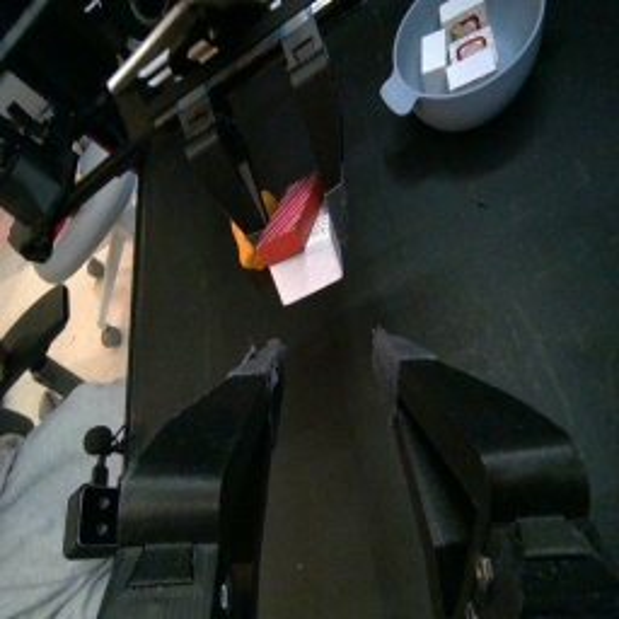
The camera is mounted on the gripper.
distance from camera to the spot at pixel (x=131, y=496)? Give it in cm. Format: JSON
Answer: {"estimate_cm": 7.1}
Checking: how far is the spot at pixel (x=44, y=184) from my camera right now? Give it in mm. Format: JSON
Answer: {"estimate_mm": 683}
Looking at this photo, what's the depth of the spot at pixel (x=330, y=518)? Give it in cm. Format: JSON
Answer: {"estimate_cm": 31.7}
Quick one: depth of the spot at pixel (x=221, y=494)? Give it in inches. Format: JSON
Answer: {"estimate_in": 2.8}
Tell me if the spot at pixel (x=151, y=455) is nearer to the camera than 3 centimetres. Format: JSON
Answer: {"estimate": false}
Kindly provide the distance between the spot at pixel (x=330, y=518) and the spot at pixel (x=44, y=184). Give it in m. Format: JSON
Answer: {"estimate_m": 0.688}
